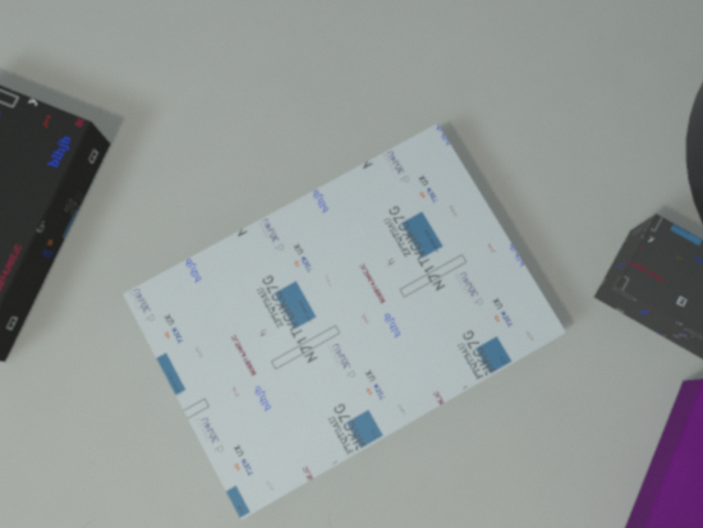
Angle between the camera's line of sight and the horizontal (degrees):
78
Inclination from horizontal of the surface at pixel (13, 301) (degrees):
90
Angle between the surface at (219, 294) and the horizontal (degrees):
0
